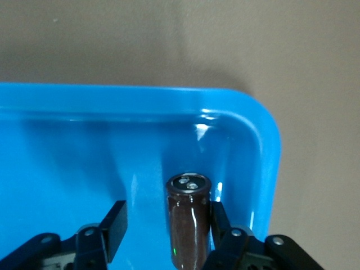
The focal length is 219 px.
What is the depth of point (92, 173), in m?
0.15
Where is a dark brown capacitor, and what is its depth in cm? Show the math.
Location: (187, 223)
Opposite edges: (169, 221), (210, 221)
Apparent size = 210 - 169 = 41 px
Actual size: about 2.7 cm
Distance from the camera = focal length * actual size / apparent size = 219 * 2.7 / 41 = 14.4 cm
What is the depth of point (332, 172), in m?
0.16
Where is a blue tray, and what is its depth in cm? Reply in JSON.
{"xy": [85, 140], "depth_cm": 14.7}
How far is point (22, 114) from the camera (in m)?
0.12
